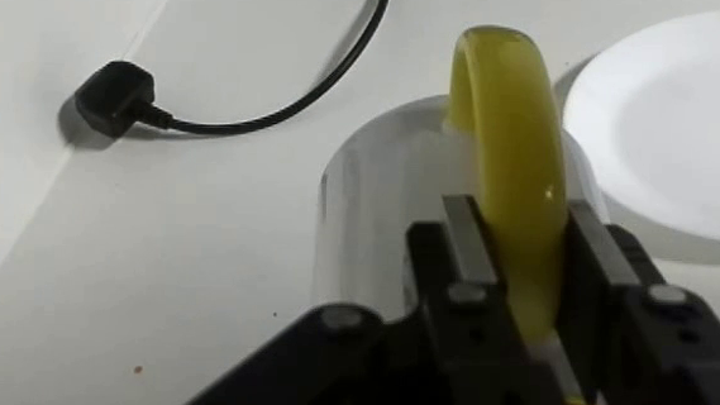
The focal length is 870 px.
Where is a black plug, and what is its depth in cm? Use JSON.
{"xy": [113, 100], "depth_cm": 57.8}
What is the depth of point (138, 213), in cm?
54.7
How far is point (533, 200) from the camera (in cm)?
15.3
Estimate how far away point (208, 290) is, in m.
0.485
